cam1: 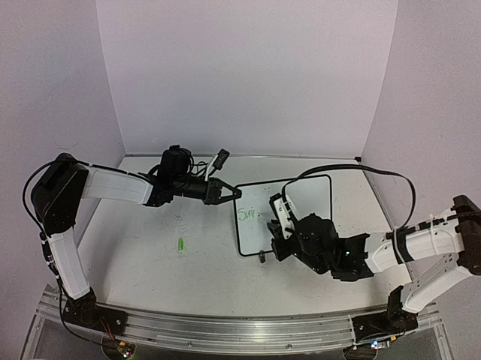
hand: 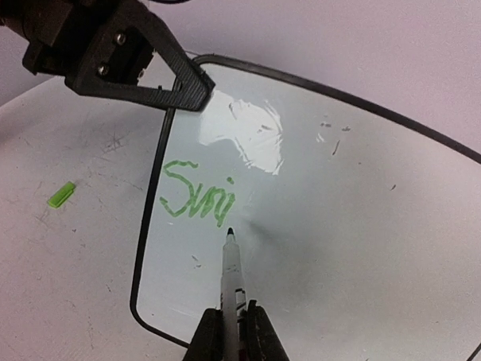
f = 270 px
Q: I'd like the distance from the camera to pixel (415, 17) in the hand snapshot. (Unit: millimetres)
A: 391 mm
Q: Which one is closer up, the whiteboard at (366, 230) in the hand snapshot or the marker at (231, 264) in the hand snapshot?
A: the marker
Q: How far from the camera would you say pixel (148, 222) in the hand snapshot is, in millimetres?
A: 167 mm
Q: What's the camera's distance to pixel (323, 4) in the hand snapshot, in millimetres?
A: 477 mm
